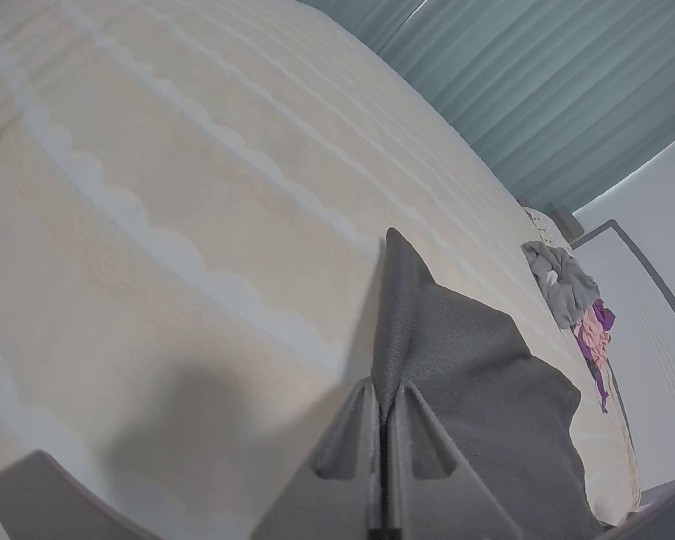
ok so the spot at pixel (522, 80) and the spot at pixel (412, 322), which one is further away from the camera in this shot spot at pixel (522, 80)
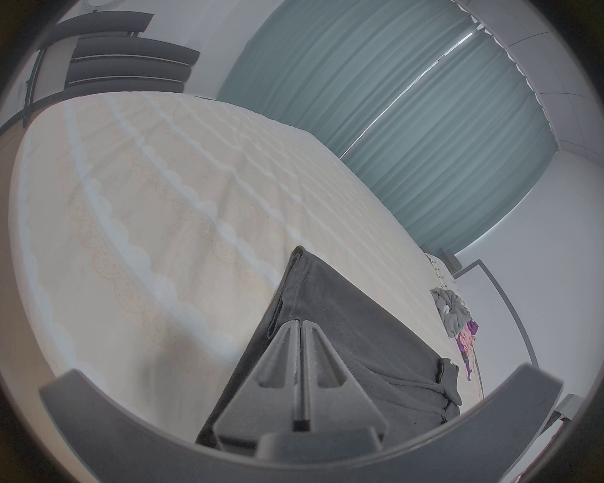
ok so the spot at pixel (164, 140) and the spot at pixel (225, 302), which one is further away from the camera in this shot spot at pixel (164, 140)
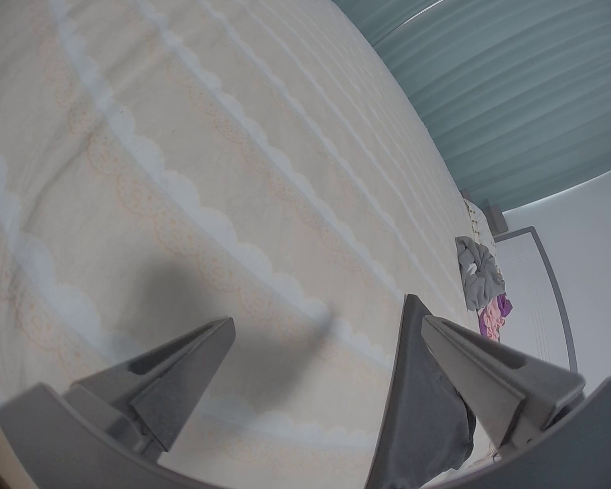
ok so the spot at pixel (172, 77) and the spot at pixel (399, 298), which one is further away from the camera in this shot spot at pixel (399, 298)
